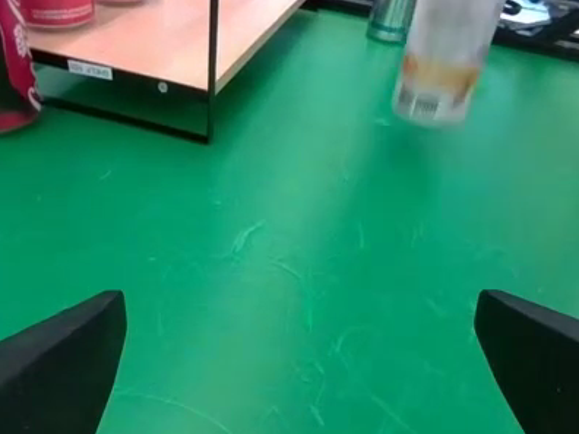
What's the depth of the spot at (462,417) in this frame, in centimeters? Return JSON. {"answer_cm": 21.8}
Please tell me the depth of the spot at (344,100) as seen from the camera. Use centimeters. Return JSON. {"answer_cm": 46.3}
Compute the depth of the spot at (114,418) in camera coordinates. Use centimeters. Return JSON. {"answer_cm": 19.0}
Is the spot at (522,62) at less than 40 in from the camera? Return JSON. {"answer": true}
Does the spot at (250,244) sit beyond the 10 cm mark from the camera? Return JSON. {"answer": true}
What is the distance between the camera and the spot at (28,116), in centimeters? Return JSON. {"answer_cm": 33.2}
